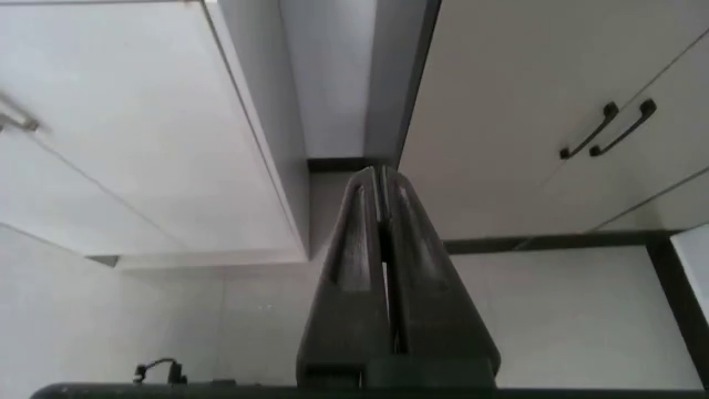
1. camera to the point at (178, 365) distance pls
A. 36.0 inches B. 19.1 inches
A.
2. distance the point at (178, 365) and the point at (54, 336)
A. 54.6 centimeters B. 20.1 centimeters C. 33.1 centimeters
C.
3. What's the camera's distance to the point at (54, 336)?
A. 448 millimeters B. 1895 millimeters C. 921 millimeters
C.
